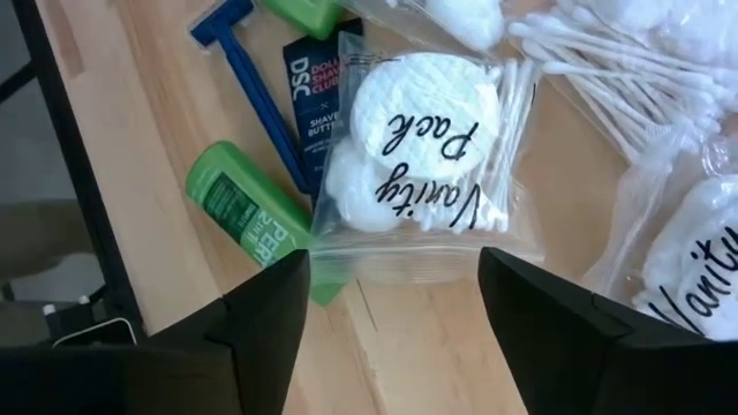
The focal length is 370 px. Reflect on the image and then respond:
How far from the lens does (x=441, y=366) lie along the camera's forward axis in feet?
0.607

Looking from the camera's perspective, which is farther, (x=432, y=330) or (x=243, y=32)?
(x=243, y=32)

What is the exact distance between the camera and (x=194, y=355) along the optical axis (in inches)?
1.90

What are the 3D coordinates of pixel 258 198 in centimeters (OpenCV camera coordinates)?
(-5.3, -0.3, 18.4)

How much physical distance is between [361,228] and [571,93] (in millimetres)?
107

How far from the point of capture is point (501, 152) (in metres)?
0.151

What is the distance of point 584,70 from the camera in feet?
0.498

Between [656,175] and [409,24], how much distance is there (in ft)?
0.410

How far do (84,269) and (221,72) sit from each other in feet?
0.581

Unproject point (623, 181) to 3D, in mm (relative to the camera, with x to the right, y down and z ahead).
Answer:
(105, -10, 153)

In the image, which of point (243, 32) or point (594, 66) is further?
point (243, 32)

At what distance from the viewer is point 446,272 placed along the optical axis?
154 millimetres

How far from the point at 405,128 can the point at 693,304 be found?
4.86 inches

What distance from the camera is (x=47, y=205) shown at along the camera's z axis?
0.280m

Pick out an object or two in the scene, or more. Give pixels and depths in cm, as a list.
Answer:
- black tube (314,70): 19.1 cm
- packet marked Vanity Pack (427,150): 15.1 cm

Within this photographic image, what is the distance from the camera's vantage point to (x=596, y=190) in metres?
0.158

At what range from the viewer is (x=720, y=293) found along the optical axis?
0.423 ft

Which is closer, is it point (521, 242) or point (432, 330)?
point (521, 242)
